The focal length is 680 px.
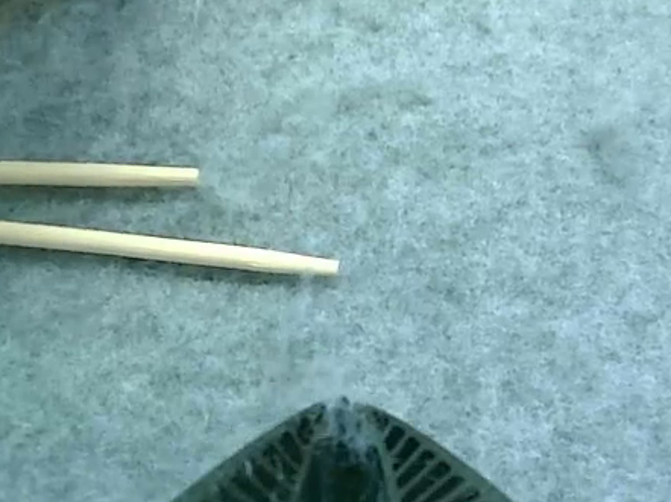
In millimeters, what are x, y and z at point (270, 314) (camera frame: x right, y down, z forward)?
(-16, 16, 169)

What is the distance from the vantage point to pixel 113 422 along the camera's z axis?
0.519ft

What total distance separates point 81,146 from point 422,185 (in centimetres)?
9.0

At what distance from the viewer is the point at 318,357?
0.165 meters

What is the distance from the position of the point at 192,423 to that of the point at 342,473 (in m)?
0.055

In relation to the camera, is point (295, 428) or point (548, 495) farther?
point (548, 495)

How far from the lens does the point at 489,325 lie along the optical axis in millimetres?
168

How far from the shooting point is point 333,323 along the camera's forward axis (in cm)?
16.8

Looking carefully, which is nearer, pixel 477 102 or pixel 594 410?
pixel 594 410

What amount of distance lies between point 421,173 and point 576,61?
0.062 meters

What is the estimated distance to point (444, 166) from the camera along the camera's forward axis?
187 mm

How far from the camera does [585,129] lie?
0.631 ft

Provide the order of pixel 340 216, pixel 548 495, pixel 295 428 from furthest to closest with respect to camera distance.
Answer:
pixel 340 216
pixel 548 495
pixel 295 428

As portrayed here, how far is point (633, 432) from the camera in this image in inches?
6.20

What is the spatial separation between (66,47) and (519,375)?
0.151 metres

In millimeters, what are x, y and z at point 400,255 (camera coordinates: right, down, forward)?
(17, 1, 176)

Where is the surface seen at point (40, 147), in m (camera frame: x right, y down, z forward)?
(-0.076, -0.026, 0.187)

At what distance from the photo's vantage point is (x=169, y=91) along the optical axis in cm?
19.5

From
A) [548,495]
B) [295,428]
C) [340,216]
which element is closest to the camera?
[295,428]

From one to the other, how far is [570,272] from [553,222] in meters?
0.015

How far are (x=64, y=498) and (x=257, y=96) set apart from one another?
0.367 feet

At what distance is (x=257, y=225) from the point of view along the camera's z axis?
17.9 centimetres
